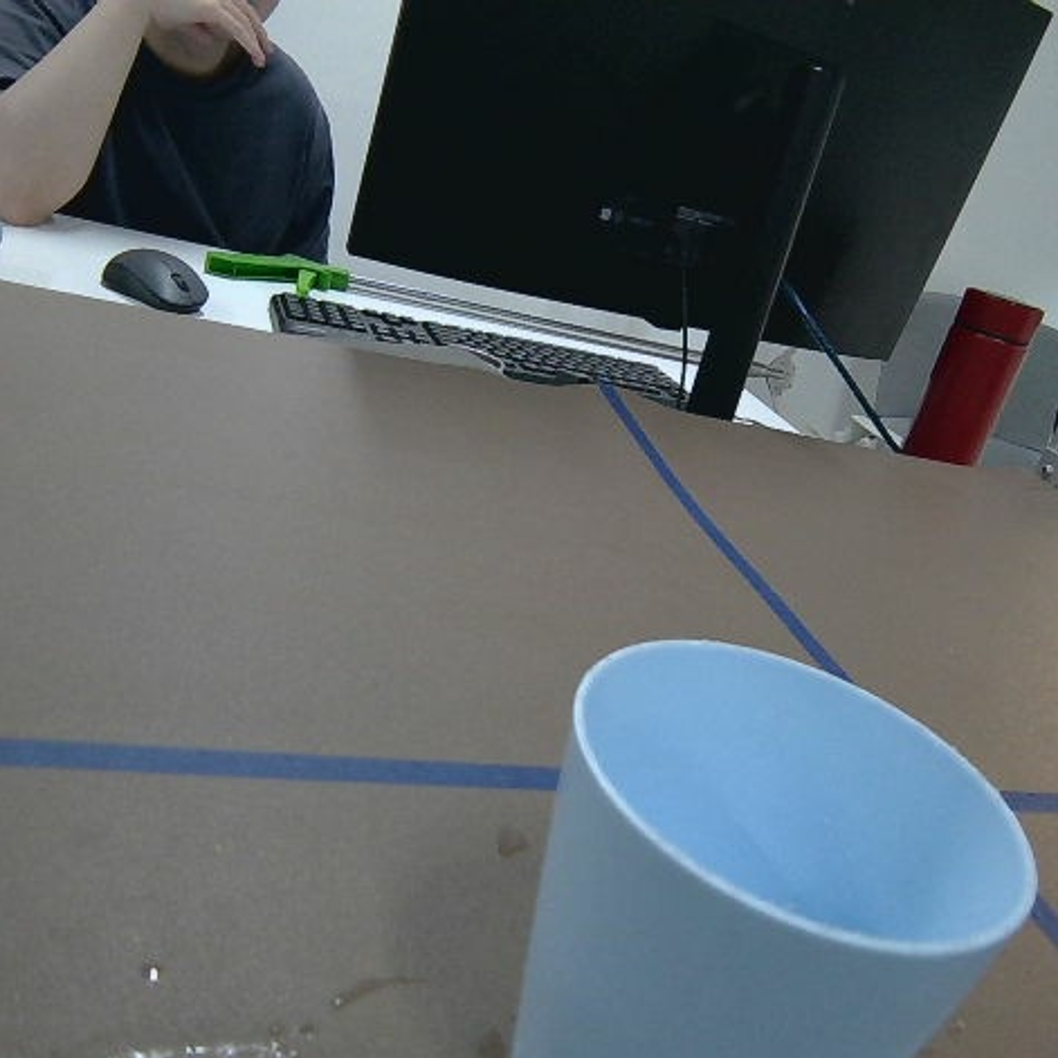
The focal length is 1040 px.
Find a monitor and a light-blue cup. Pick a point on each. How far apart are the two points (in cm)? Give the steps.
Monitor: pixel (650, 158), depth ≈ 75.5 cm
Light-blue cup: pixel (785, 877), depth ≈ 20.7 cm
Offset in the image plane ≈ 34.3 cm
Depth offset = 75.5 − 20.7 = 54.8 cm
Distance = √(offset in the image plane² + depth offset²) = √(34.3² + 54.8²) = 64.6 cm
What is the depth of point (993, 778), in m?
0.36
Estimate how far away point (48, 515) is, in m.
0.35
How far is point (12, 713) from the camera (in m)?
0.26
